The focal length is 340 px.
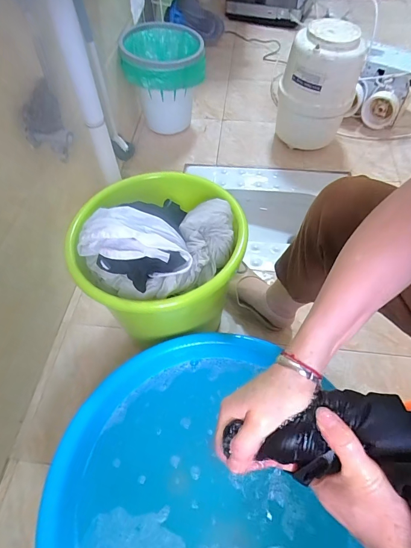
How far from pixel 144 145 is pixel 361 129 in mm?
794

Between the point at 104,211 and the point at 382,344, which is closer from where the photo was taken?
the point at 104,211

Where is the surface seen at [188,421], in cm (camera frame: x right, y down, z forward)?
(-2.9, 25.5, 58.8)

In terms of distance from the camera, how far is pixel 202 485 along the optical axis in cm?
54.0

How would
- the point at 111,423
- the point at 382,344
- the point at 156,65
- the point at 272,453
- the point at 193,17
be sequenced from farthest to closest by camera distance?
the point at 193,17, the point at 156,65, the point at 382,344, the point at 111,423, the point at 272,453

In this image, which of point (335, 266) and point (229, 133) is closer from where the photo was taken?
point (335, 266)

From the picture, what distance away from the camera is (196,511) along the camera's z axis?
0.521 meters

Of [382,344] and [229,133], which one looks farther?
[229,133]

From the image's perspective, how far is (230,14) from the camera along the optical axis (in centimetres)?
164.9

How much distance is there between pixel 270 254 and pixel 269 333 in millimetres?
246

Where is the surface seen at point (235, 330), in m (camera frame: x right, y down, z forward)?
(0.073, 0.137, 0.825)

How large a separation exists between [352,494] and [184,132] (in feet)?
4.046

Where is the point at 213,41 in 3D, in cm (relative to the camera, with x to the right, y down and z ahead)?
(3.2, -99.0, 144.3)

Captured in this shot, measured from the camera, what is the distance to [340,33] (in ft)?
3.102

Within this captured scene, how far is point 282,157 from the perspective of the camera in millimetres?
1165

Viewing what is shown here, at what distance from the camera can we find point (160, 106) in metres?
1.144

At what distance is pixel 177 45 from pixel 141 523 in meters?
1.286

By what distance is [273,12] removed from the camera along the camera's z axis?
5.456 ft

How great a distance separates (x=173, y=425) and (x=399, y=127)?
1.274 m

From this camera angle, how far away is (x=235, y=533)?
505mm

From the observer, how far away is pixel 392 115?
118.1 centimetres

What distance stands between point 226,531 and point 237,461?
0.301 meters

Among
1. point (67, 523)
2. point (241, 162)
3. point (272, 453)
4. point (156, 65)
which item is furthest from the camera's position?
point (241, 162)
